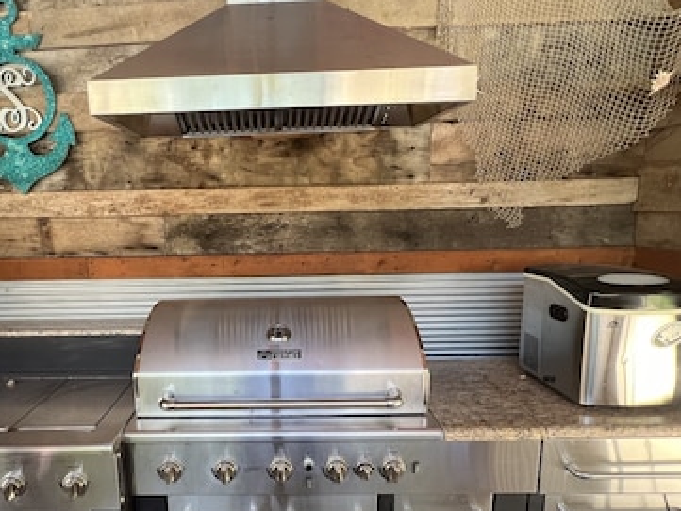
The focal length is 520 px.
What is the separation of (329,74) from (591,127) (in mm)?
1364

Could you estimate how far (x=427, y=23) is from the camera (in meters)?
2.16

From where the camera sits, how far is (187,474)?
1.44 meters

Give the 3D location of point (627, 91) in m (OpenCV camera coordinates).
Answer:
(1.06, -0.61, 2.21)

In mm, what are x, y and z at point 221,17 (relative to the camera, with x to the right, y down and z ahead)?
(-363, -697, 1547)

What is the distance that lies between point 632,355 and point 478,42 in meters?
1.28

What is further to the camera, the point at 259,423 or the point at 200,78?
the point at 259,423

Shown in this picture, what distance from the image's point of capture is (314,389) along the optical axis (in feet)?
5.21

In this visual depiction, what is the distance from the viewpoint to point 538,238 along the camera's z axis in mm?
2294

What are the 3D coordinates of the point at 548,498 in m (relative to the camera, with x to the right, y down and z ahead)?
(0.60, 0.73, 1.60)

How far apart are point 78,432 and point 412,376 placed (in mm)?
1015

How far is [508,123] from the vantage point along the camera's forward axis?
221cm

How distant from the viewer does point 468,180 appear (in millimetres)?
2230

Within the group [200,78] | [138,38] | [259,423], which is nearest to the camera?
[200,78]

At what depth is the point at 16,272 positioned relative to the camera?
2019 mm

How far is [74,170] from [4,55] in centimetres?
51

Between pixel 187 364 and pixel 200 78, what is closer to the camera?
pixel 200 78

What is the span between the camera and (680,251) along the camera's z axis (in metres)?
2.10

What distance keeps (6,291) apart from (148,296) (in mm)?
612

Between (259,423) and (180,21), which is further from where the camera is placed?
(180,21)

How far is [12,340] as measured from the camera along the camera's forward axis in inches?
73.7

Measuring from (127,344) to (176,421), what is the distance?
1.83 feet

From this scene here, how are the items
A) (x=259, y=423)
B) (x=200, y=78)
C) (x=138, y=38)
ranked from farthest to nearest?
(x=138, y=38), (x=259, y=423), (x=200, y=78)
